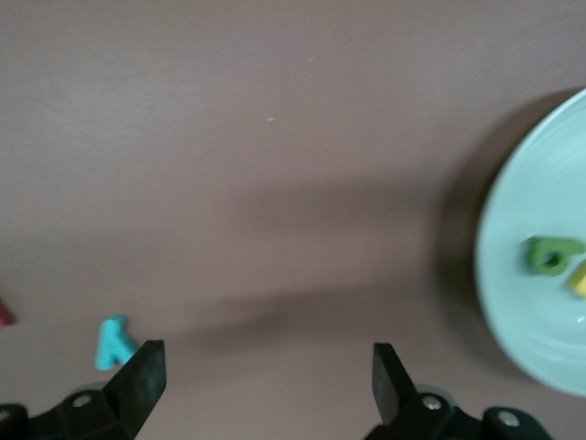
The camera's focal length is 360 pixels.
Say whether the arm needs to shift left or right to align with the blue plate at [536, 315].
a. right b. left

a

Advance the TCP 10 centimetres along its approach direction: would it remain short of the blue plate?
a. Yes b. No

b

